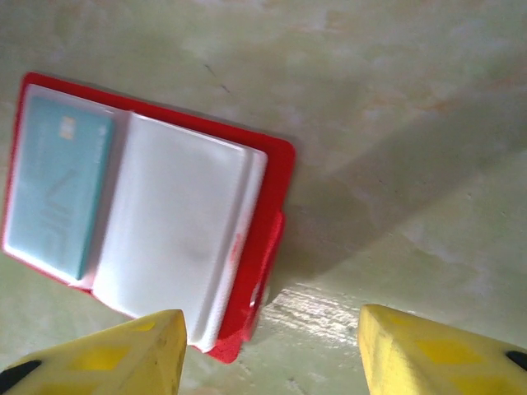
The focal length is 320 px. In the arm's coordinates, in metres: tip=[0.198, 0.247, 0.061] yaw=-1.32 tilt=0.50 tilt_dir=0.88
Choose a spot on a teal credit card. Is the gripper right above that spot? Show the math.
Teal credit card: pixel (64, 139)
Going straight down, the gripper lands at: (306, 275)
Error right in the picture ≈ -0.120 m
Error up in the picture ≈ 0.066 m
Picture right, in the arm's axes = (cos(yaw), sin(yaw)) = (cos(-1.32), sin(-1.32)) = (0.248, -0.969)
Picture up, in the arm's axes = (-sin(yaw), cos(yaw)) = (0.969, 0.248)
Move = error right * picture right + error up * picture up = -0.120 * (0.248, -0.969) + 0.066 * (0.969, 0.248) = (0.034, 0.133) m
New position = tip + move = (0.198, 0.247) + (0.034, 0.133) = (0.232, 0.380) m
Length of the move = sqrt(0.034^2 + 0.133^2) = 0.137 m
Lined up (within 0.02 m)? 0.137 >= 0.02, so no
